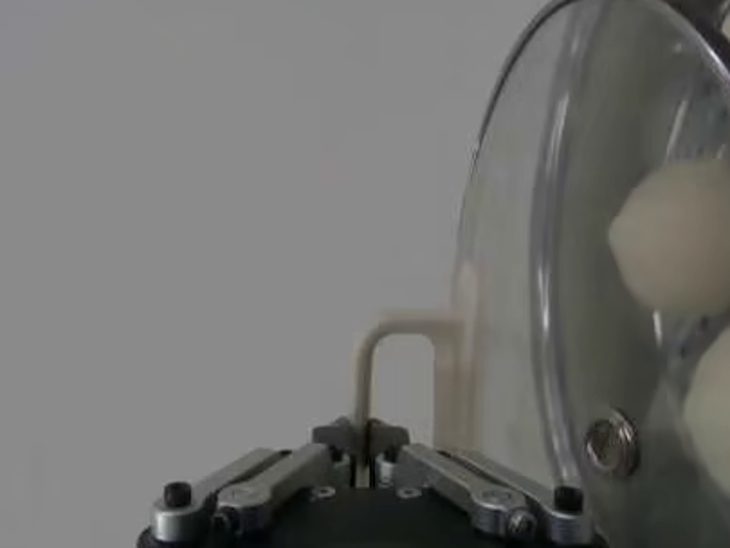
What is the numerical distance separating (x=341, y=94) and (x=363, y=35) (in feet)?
0.177

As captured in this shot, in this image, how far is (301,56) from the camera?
51.0 centimetres

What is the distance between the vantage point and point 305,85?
512mm

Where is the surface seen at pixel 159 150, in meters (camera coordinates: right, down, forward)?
(-0.177, -0.106, 0.501)

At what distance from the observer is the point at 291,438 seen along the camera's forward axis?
1.716 feet

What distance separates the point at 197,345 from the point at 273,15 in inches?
11.46

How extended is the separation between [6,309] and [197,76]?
0.259m

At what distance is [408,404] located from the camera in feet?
1.793

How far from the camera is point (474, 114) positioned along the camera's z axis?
1.756 ft

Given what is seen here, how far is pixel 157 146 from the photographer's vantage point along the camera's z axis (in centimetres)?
50.0

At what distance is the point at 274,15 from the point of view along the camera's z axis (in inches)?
19.90

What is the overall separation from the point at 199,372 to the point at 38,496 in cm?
18.3

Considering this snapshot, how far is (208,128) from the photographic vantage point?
505 millimetres

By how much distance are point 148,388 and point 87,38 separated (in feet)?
0.997

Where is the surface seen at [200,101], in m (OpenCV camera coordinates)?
(-0.141, -0.147, 0.503)

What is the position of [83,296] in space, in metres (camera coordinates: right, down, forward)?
(-0.245, 0.020, 0.500)

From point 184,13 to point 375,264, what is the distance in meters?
0.269

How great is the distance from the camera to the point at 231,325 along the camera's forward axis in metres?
0.516
